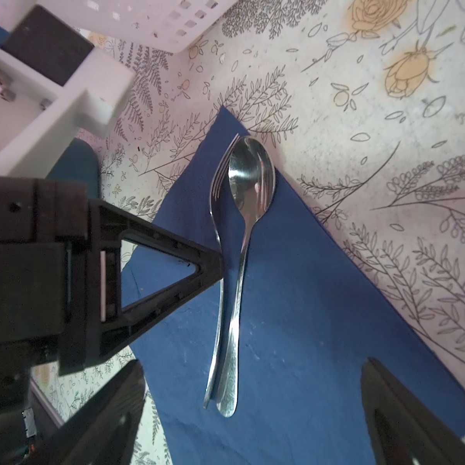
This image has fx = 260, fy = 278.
The table cover at [449, 202]: offset from the fingertips, in the hand frame in millimetres?
right: 82 millimeters, up: 48 millimeters, forward: 38 millimeters
I need the approach-axis distance from the fingertips to the napkin at [307, 322]. Measure in millimetres.
about 40 millimeters
Verify: TCP axis passes within 23 millimeters of the napkin at [307, 322]. Reply YES or NO.
NO
